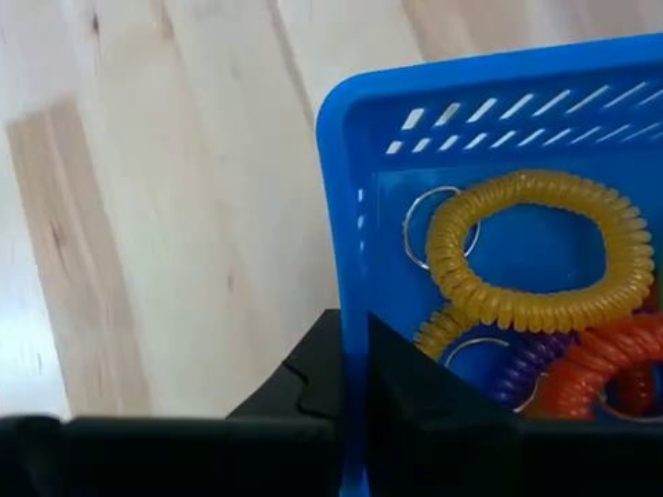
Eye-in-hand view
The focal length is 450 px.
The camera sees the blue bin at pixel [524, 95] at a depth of 8cm.
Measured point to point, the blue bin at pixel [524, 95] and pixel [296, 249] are 10cm apart.
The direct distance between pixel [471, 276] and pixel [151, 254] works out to 12cm.
